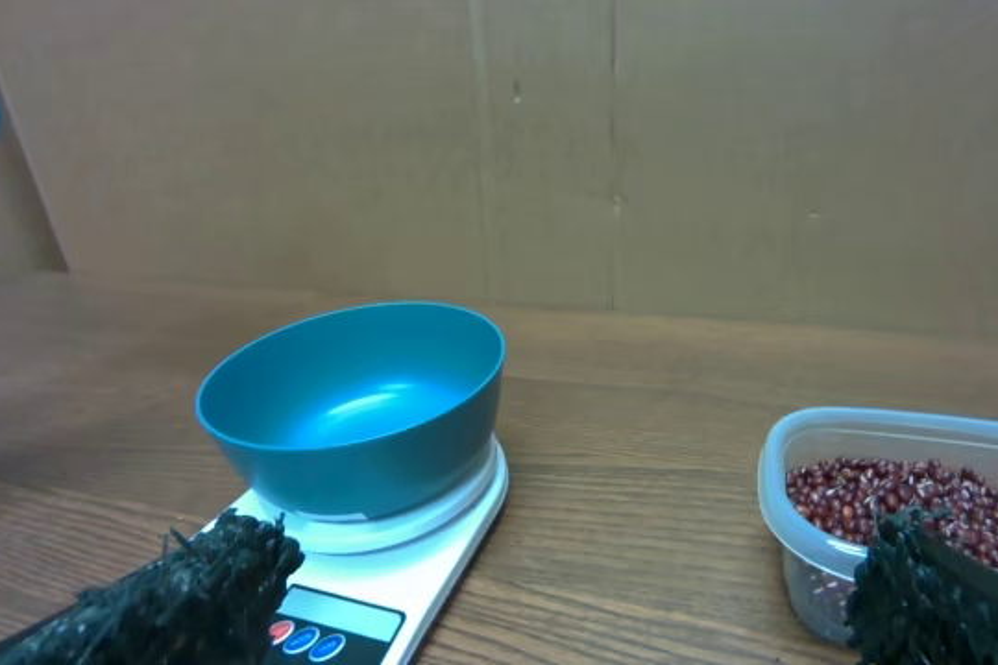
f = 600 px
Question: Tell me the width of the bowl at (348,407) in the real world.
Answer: 154 millimeters

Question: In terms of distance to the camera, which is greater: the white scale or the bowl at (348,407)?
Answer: The bowl

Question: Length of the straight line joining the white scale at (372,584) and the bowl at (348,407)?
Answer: 142 millimeters

